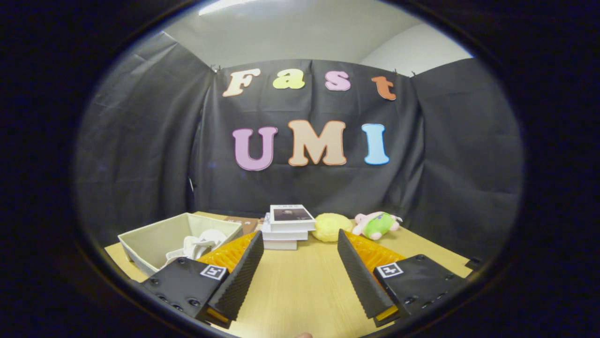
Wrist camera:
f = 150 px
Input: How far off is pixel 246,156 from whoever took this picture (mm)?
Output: 945 mm.
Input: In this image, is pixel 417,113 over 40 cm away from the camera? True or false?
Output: True.
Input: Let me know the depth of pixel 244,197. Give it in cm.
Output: 96.3 cm.
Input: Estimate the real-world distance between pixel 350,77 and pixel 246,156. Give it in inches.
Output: 39.5 in.
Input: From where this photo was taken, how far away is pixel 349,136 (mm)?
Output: 919 mm.
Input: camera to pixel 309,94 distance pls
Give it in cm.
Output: 89.2 cm.
